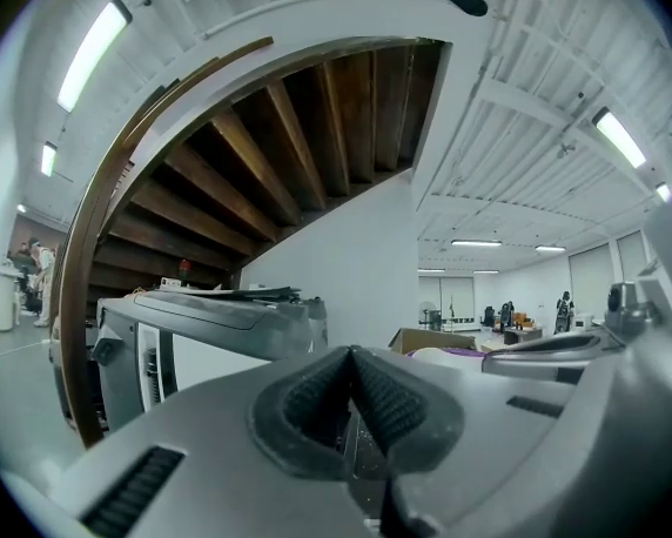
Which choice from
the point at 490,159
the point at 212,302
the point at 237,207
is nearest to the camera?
the point at 212,302

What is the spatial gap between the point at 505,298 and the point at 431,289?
2.190 m

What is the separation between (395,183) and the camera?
5.269 ft

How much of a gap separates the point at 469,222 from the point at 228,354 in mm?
3724

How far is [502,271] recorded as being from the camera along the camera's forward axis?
387.1 centimetres

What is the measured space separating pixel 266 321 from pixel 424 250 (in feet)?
13.890

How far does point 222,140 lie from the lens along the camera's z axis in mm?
630

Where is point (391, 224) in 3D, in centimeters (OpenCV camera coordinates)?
(51.1, -40.4, 155.0)

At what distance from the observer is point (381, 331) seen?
4.634ft

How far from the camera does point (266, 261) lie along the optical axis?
64.95 inches

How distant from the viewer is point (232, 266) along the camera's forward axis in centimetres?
163.6

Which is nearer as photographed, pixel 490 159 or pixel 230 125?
pixel 230 125

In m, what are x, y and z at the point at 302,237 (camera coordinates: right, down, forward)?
(-0.314, -0.290, 1.630)

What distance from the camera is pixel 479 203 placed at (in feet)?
6.893

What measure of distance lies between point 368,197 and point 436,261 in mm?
3601

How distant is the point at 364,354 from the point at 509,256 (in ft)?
17.714

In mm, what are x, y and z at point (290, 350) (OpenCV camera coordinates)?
(-104, 187, 383)

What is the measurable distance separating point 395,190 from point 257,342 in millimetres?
1727

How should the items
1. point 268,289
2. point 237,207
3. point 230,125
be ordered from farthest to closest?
point 237,207 > point 230,125 > point 268,289

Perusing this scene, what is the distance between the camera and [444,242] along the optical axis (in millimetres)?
3529

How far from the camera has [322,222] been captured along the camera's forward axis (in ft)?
5.328

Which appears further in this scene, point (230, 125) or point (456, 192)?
point (456, 192)
